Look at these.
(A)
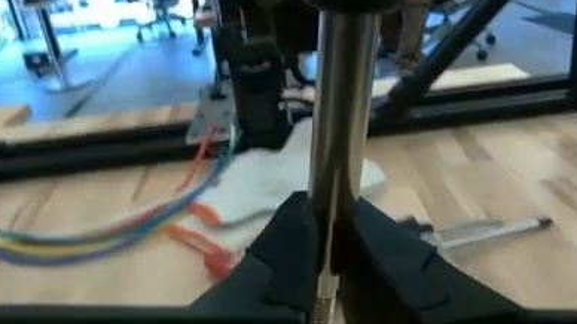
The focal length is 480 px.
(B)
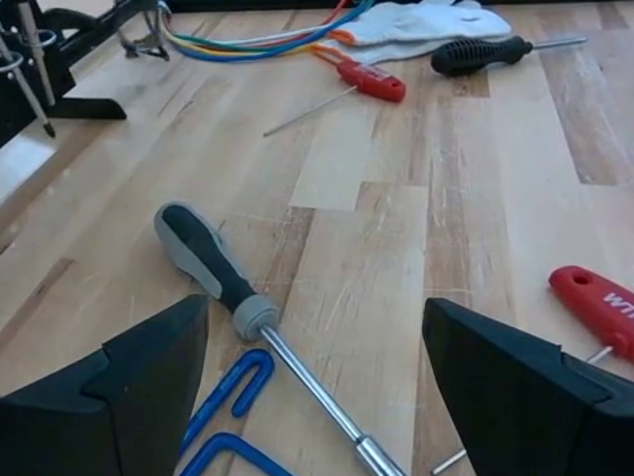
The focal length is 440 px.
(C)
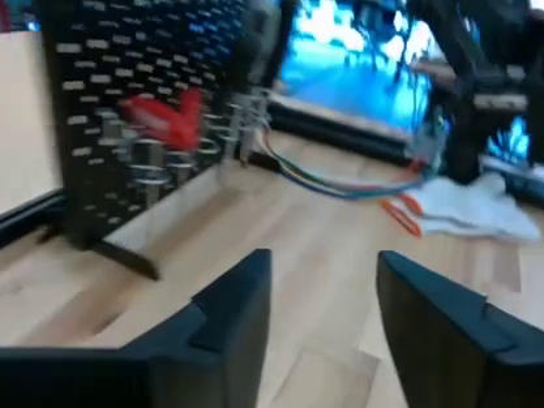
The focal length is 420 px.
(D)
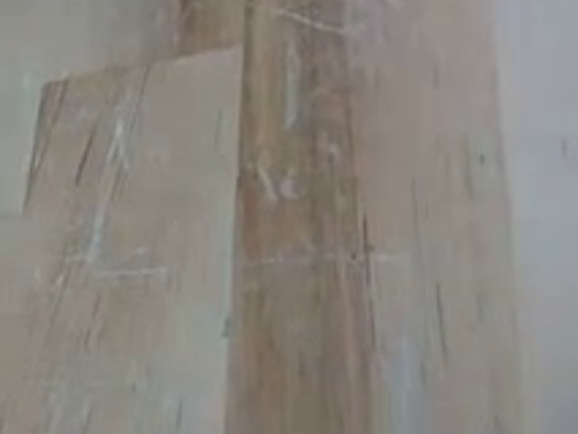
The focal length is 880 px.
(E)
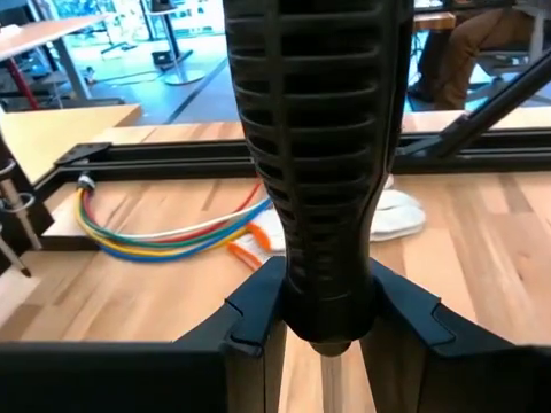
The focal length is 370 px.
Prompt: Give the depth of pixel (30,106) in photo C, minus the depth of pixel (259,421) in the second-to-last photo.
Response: 56.6 centimetres

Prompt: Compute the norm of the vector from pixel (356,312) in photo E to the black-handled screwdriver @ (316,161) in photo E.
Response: 3.9 centimetres

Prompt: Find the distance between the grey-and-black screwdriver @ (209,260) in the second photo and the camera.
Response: 23.1 centimetres

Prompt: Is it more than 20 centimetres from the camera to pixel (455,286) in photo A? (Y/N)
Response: N

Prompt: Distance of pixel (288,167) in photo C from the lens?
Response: 59.6 centimetres

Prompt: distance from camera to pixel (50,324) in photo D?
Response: 16.2 centimetres

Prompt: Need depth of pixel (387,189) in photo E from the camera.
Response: 39.8 centimetres

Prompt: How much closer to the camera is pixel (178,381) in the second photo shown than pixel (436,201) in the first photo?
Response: 35.2 centimetres

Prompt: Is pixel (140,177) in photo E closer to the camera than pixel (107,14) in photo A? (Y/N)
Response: Y

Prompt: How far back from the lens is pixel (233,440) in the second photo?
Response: 18.2 centimetres

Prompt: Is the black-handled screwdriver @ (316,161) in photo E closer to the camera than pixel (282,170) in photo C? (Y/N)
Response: Y

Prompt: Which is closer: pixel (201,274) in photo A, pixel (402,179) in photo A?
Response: Pixel (201,274) in photo A

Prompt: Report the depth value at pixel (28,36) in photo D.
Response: 20.2 centimetres

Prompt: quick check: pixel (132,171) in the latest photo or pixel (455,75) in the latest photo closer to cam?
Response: Pixel (132,171) in the latest photo

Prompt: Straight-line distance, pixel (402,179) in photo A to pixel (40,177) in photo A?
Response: 40.7 centimetres

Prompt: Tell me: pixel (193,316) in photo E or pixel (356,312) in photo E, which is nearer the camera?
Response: Pixel (356,312) in photo E

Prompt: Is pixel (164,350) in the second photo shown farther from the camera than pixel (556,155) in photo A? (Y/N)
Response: N

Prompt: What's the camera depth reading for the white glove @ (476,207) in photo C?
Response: 53.3 centimetres

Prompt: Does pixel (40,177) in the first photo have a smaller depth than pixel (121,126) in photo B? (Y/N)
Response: N

